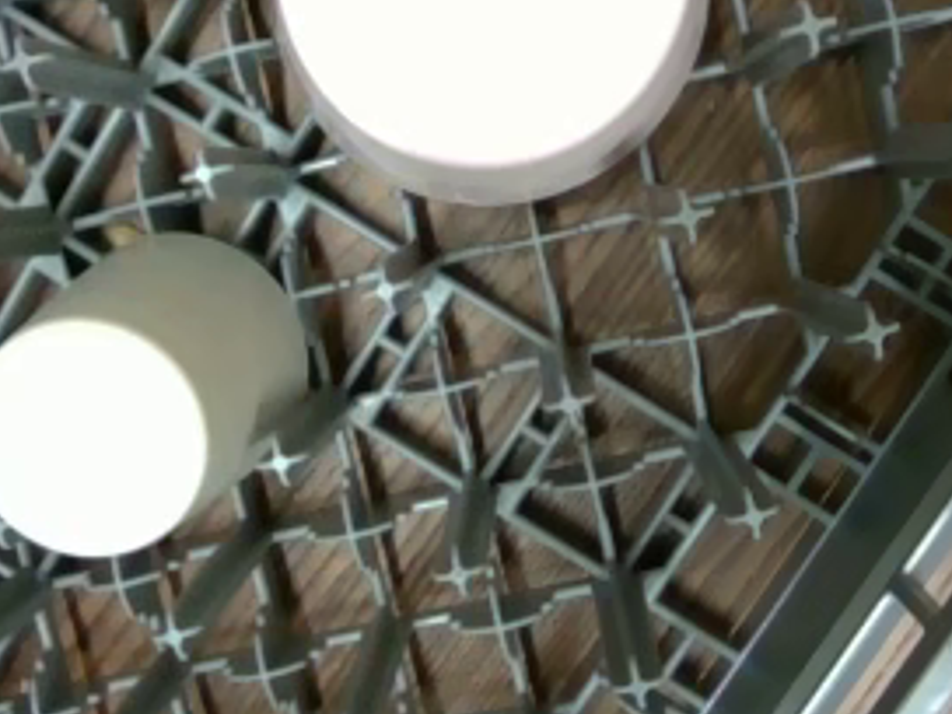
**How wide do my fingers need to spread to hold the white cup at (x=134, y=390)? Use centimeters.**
Looks like 5.9 cm.

